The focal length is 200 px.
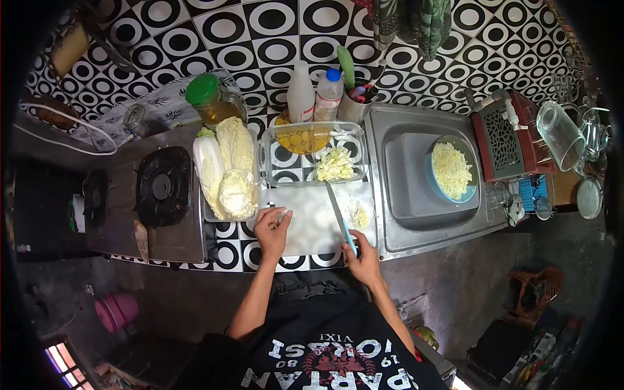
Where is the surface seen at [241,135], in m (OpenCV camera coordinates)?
(-0.167, -0.139, 0.432)

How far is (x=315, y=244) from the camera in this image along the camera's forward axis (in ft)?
1.838

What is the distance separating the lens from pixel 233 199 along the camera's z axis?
0.385 meters

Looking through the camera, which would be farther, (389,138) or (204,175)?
(389,138)

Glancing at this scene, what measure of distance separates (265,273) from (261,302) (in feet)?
0.224

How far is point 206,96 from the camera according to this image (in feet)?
1.134

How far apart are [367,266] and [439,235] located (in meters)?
0.348

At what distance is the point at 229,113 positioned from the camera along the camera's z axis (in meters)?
0.439

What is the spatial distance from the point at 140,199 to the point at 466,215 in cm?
116.4

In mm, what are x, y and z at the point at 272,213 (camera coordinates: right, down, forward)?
(-90, 40, 445)

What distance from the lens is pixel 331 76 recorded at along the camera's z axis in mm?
372

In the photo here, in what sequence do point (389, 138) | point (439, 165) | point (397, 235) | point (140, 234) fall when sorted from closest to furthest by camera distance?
point (140, 234) → point (439, 165) → point (397, 235) → point (389, 138)

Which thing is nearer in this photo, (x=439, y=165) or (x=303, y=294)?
(x=303, y=294)

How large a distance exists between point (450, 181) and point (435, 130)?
0.226 metres

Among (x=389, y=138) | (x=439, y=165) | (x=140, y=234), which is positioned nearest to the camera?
(x=140, y=234)

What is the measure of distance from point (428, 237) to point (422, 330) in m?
1.236

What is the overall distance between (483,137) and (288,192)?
792 millimetres

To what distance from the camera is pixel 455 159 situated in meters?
0.516

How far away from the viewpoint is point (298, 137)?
579 millimetres

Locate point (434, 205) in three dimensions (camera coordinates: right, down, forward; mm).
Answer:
(398, 33, 567)

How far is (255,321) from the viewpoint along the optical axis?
34.9cm

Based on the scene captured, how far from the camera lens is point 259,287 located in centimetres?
39.1
